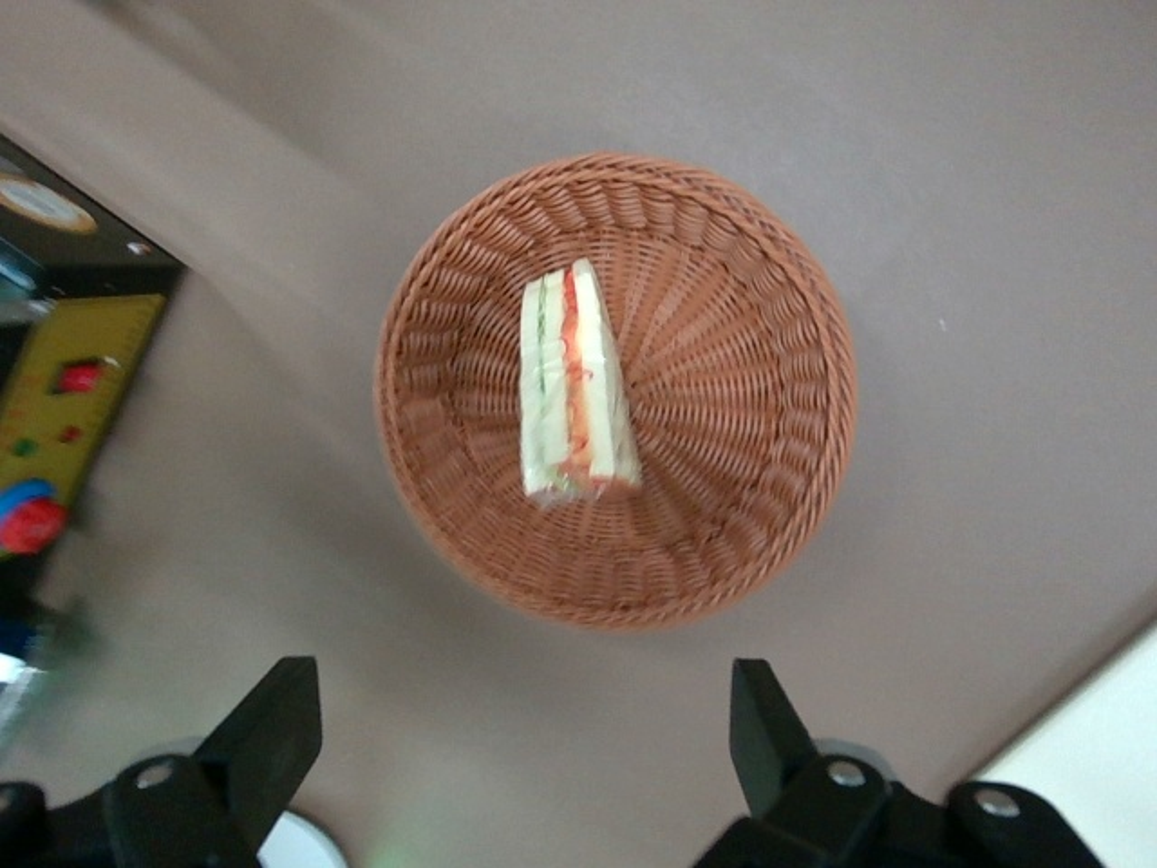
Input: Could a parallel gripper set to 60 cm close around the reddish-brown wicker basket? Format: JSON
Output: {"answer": true}
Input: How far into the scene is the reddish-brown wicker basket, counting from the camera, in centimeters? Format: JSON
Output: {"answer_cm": 43.9}
